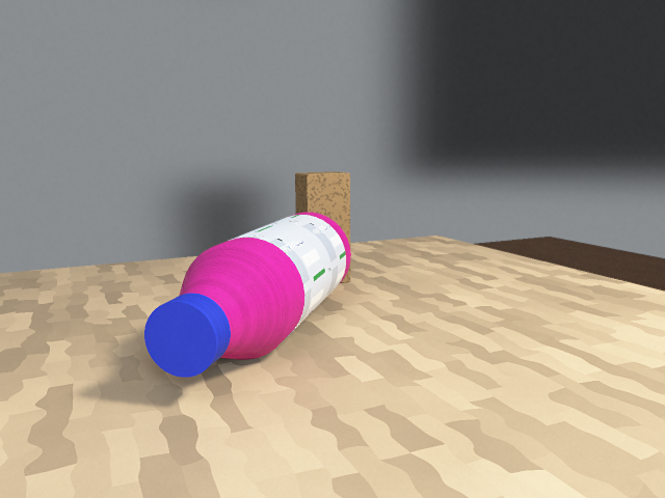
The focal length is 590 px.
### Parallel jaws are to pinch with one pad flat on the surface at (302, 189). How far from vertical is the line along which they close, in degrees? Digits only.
90

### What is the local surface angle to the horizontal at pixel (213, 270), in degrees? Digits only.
23

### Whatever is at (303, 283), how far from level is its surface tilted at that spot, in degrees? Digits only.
78

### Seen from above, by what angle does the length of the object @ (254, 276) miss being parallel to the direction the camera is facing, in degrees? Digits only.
14

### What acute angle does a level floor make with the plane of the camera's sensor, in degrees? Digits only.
80

